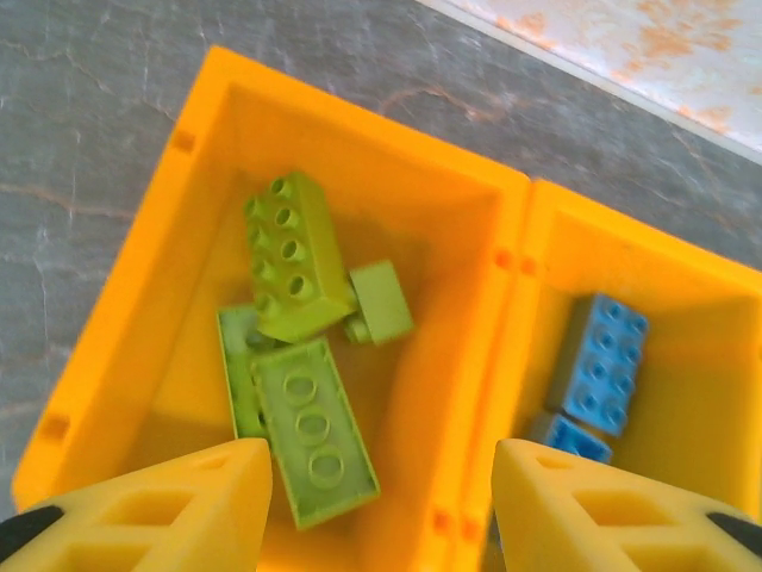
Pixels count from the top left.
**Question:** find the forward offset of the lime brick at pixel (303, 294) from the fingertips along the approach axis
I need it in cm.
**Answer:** 8.9

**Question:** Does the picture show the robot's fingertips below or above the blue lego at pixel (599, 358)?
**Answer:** Below

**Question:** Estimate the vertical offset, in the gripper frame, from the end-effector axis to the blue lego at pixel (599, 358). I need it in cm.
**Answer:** down: 5.9

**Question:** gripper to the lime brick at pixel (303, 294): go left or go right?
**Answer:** left

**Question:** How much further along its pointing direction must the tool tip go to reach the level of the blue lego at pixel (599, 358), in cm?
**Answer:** 12.4

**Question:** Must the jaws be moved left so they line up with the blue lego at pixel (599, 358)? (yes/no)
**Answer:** No

